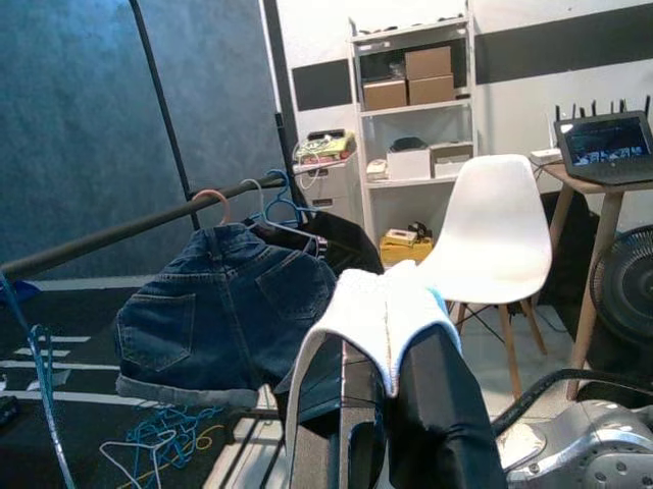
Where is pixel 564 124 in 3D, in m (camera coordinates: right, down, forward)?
(0.734, -0.368, 1.294)

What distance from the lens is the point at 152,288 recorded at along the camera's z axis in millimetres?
706

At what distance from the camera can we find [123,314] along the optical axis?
2.378ft

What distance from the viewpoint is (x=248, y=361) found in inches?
28.53

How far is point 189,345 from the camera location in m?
0.715

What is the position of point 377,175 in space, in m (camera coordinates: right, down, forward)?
(0.220, -0.314, 1.959)

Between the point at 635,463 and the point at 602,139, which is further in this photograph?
the point at 602,139

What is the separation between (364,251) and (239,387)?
370mm

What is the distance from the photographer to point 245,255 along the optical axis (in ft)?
2.308

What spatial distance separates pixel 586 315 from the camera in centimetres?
126.8

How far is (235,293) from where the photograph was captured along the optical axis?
704mm

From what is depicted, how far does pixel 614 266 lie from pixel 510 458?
0.896 metres

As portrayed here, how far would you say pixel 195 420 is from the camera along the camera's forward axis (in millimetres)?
1408

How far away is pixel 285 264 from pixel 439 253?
37.60 inches

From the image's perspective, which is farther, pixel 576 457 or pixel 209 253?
pixel 209 253

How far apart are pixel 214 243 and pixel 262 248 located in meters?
0.080

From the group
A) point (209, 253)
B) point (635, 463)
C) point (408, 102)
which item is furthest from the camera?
point (408, 102)

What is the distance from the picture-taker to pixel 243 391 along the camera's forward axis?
74.2cm

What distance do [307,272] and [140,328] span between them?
307mm

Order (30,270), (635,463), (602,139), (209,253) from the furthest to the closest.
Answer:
(602,139) → (209,253) → (30,270) → (635,463)

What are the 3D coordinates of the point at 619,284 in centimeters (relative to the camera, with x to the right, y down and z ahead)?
(66.9, 9.9, 95.4)

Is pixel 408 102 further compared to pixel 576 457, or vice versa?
pixel 408 102

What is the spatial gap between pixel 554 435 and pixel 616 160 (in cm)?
124.6
